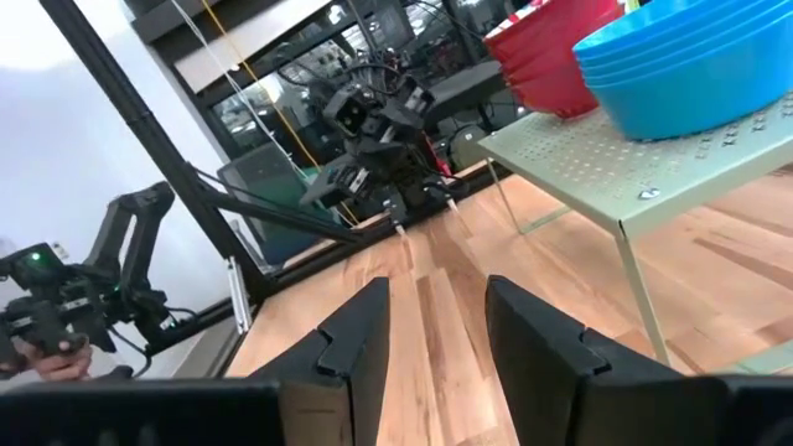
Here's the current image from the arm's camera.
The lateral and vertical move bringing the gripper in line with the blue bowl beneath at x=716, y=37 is 5.8 inches to the right and 2.9 inches up.
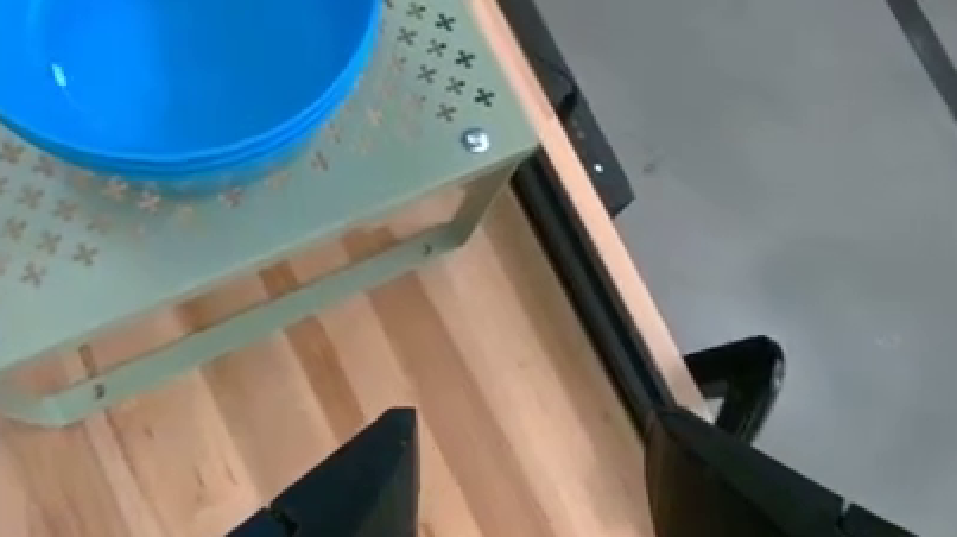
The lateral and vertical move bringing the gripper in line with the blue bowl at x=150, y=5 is 4.4 inches to the left and 2.3 inches up.
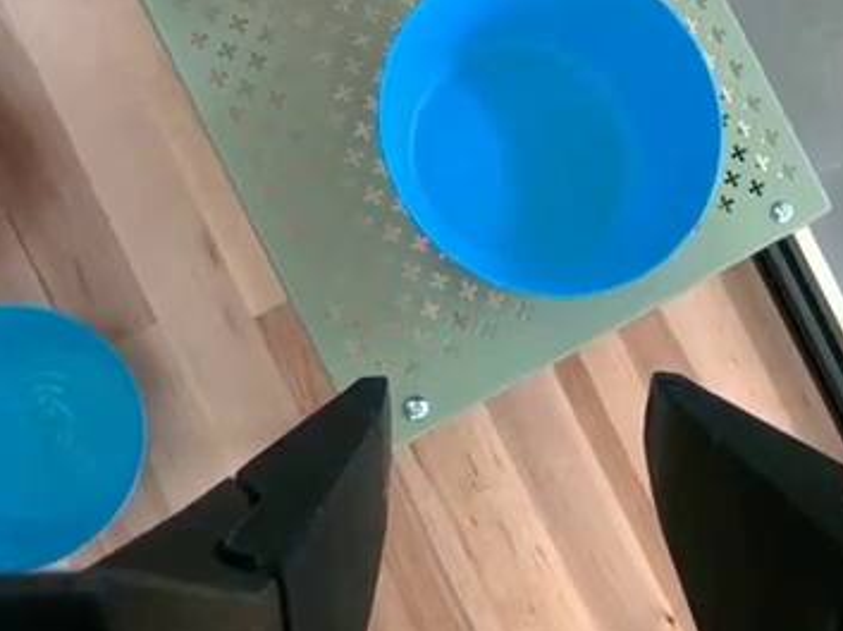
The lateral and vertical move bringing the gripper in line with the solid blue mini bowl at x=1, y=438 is 9.1 inches to the left and 6.0 inches down.
